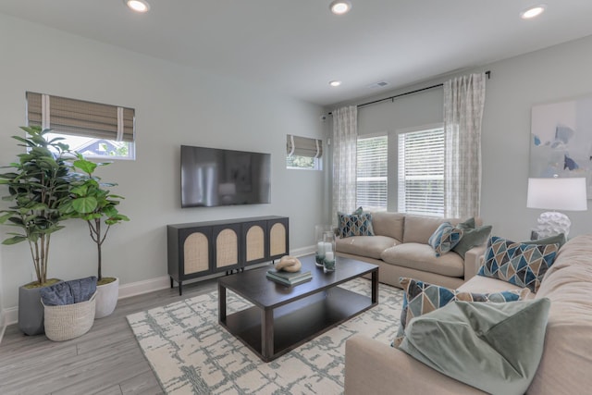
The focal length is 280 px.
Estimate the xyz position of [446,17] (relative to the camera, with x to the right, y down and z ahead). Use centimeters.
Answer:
(135, -162, 247)

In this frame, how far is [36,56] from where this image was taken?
261 cm

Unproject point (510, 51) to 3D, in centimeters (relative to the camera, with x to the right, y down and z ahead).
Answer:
(246, -168, 317)

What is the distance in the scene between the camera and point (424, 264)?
3.05 metres

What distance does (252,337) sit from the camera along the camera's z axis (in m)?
2.14

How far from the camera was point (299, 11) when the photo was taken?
93.8 inches

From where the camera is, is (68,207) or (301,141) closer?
(68,207)

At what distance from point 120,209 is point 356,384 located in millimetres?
3018

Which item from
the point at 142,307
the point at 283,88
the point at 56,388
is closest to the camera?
the point at 56,388

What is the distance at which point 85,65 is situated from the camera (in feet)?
9.33

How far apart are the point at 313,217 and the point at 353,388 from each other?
411 cm

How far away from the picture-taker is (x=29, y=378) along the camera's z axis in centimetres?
181

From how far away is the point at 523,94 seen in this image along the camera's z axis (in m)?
3.28

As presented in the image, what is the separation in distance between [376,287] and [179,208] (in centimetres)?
252

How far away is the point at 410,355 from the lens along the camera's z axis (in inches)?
38.2

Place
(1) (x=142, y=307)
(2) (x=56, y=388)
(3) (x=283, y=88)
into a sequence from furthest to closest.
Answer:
(3) (x=283, y=88) → (1) (x=142, y=307) → (2) (x=56, y=388)

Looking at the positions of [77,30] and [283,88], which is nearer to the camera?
[77,30]

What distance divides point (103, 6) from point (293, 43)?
1.71 meters

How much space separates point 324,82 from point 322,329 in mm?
3311

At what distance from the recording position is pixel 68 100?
2773 mm

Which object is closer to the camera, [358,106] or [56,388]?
[56,388]

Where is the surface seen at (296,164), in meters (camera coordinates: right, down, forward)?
(0.01, -0.60, 4.93)

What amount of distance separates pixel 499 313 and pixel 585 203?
2.55m
